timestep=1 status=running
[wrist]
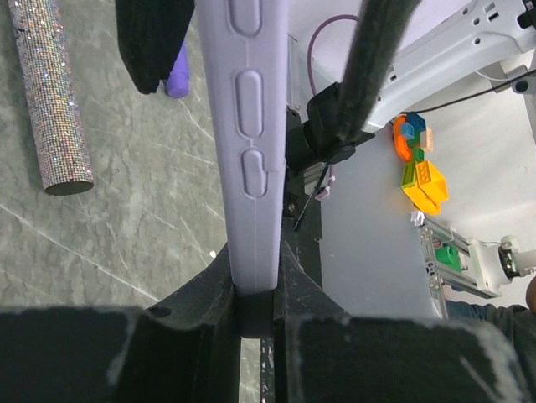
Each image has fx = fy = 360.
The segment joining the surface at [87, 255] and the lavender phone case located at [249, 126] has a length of 30.7 centimetres.
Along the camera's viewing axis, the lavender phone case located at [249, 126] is 6.3 centimetres out.
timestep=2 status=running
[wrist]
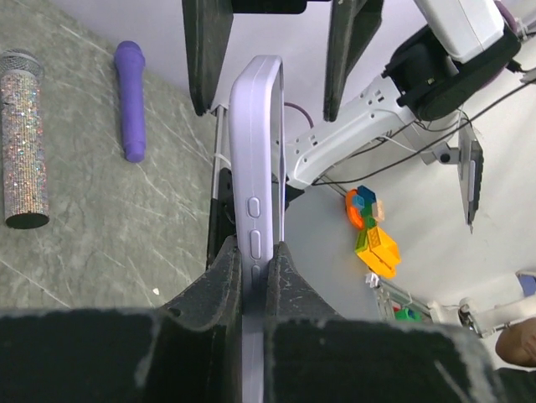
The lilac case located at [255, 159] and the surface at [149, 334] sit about 7.4 centimetres from each other.
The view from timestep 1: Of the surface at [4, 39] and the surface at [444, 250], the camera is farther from the surface at [444, 250].
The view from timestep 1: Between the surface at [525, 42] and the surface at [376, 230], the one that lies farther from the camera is the surface at [376, 230].
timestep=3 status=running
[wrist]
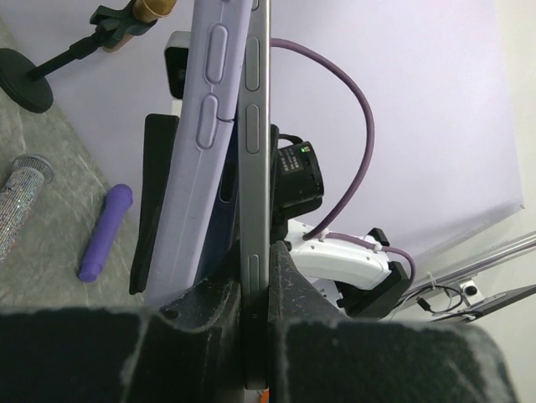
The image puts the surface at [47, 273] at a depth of 49.3 centimetres.
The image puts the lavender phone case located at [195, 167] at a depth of 9.1 centimetres.
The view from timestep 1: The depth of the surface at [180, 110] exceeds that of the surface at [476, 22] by 11.1 centimetres.
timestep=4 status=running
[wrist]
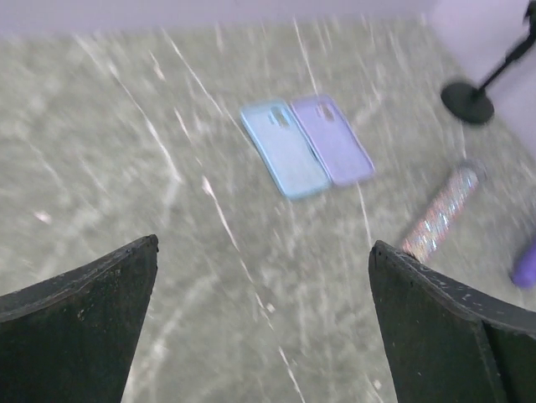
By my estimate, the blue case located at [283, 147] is 50.5 centimetres from the camera.
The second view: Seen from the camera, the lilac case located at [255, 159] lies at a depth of 10.3 centimetres.
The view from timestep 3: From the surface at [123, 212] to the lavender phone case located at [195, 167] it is 64.4 centimetres.
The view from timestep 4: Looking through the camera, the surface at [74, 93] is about 46.2 centimetres away.
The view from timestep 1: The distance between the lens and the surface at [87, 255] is 32.1 centimetres.
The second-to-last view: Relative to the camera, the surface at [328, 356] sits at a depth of 3.2 centimetres.
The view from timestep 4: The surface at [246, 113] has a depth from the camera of 51.9 centimetres.
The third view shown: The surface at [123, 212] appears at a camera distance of 68.3 centimetres.
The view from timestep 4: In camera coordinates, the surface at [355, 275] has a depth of 44.3 centimetres.
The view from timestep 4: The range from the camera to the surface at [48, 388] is 8.0 centimetres.
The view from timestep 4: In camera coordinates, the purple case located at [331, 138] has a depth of 54.1 centimetres.
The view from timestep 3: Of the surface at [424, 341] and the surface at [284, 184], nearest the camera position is the surface at [424, 341].
